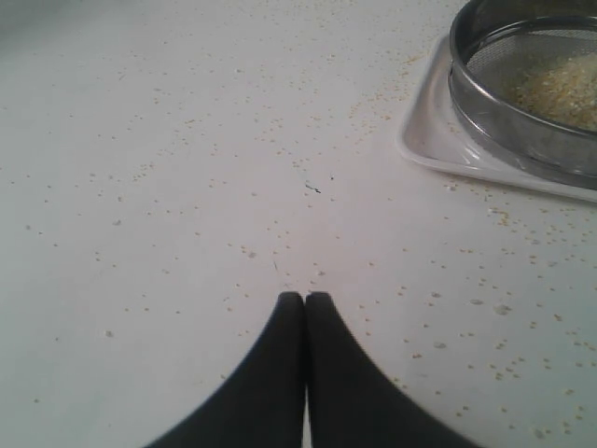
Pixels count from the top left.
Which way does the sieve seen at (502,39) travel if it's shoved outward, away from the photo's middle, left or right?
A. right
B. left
A.
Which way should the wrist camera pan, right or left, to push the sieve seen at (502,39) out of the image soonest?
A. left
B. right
A.
